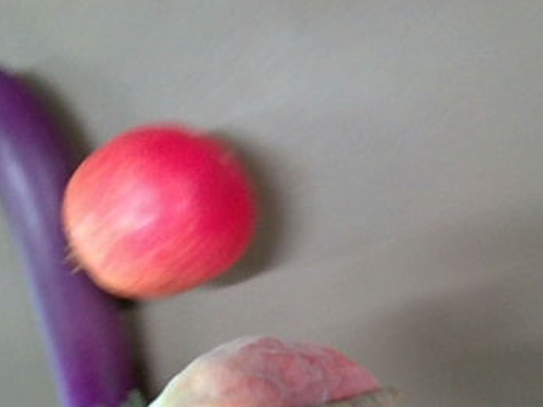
- To make the eggplant's bounding box enclose the fruit located at (157,210) as well, do you extend it on the left or right side?
- Right
- Nudging the eggplant so it sits nearer the image's vertical centre line means moving it which way, right or left?
- Right
- Which vertical edge of the picture, left or right, is furthest from the fruit located at (157,210)?
- Right
